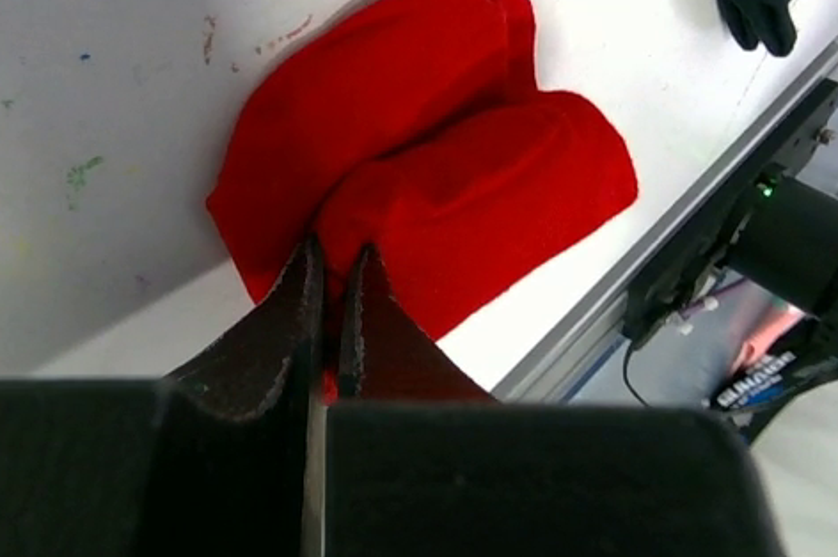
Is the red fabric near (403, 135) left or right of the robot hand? right
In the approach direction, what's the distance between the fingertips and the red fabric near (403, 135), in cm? 2.1 centimeters
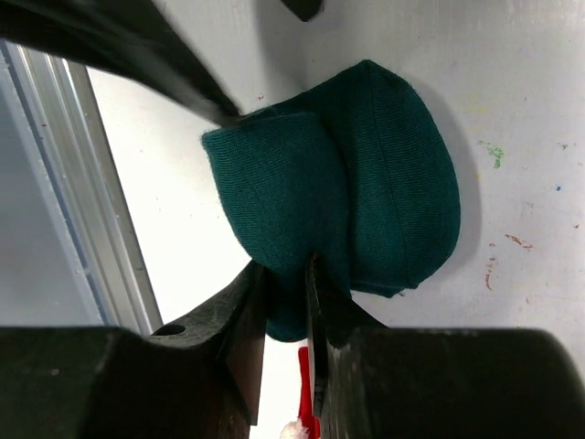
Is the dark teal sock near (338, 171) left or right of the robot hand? right
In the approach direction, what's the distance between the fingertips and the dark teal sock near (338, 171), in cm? 1.5 centimeters
